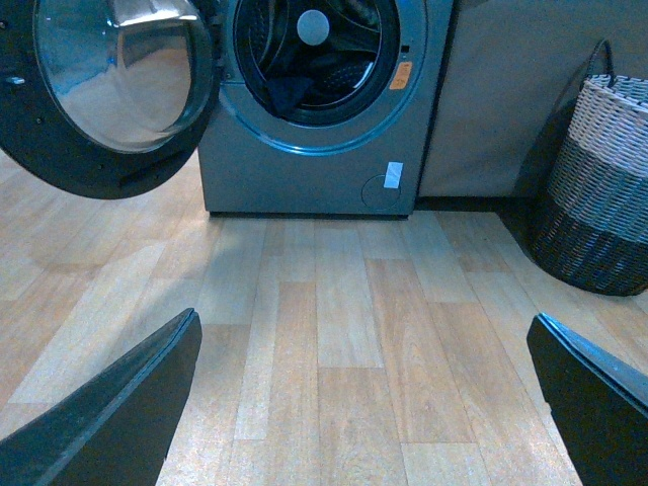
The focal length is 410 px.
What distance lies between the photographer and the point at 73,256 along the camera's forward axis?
3.364ft

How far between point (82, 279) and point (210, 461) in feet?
1.921

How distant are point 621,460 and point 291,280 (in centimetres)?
93.3

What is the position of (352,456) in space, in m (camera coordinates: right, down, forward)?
(0.047, 0.330, 0.640)

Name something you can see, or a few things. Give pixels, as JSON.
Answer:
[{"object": "machine", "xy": [305, 172]}]

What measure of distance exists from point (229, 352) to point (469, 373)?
47.7cm

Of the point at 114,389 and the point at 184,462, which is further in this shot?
the point at 184,462

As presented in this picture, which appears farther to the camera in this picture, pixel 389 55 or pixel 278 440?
pixel 389 55

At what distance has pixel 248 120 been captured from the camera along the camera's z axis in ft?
3.354

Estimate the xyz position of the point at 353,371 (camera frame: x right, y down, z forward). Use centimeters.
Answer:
(5.9, 23.7, 78.5)

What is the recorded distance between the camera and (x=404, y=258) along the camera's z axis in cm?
109.6

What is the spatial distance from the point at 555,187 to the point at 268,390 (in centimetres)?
85.5

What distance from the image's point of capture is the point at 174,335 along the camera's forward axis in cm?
8.9

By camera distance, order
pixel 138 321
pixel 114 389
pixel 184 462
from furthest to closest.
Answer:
pixel 138 321 > pixel 184 462 > pixel 114 389

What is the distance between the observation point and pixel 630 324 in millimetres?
933

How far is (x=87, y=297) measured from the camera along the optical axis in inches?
35.91

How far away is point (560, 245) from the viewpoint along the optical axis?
1021 millimetres

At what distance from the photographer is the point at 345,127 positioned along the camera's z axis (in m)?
1.041
